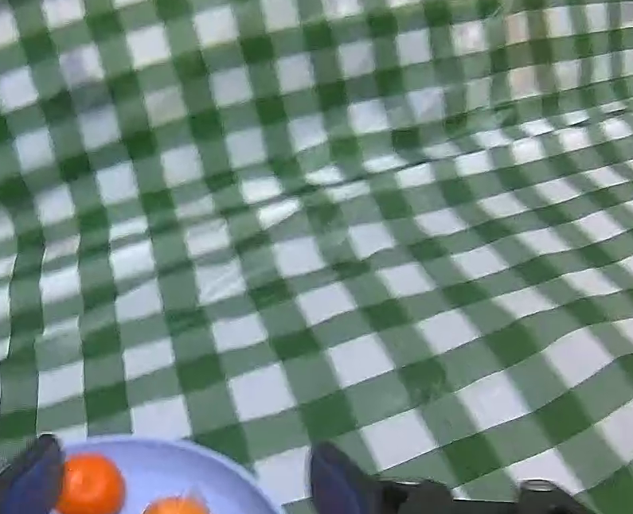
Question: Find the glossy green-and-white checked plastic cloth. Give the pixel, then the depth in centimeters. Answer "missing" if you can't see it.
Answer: (272, 111), 53.1 cm

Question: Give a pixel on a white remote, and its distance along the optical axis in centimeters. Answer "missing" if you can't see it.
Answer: missing

